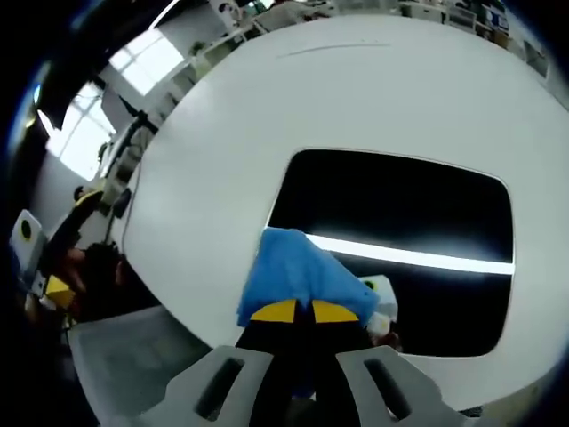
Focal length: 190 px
Question: Is pixel (324, 245) located more distant from the camera compared to pixel (385, 68)?
Answer: no

Question: nearer the camera? pixel (206, 108) or pixel (263, 92)
Answer: pixel (263, 92)

Question: Depth-wise, which is further back, pixel (179, 195) or pixel (428, 111)?
Answer: pixel (179, 195)

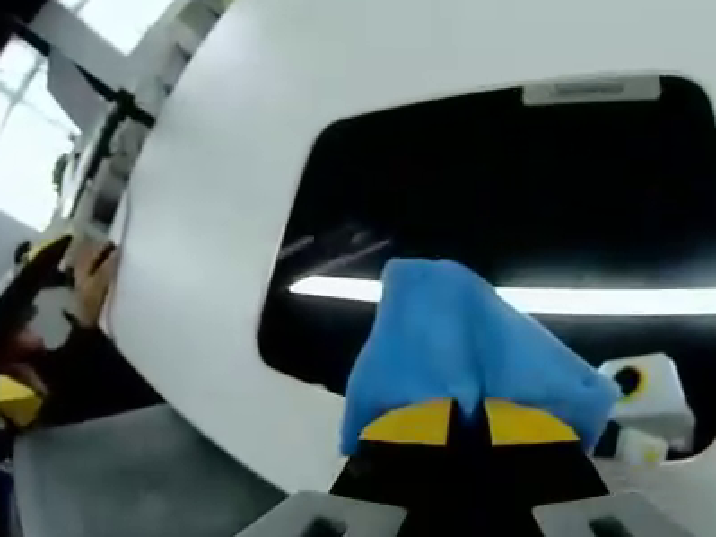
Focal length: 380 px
Question: Is pixel (198, 35) located more distant from the camera compared to pixel (616, 106)?
Answer: yes

Question: nearer the camera? pixel (151, 72) or pixel (517, 354)
Answer: pixel (517, 354)

Question: Depth-wise, which is further back, pixel (336, 85) or pixel (327, 327)?
Answer: pixel (336, 85)

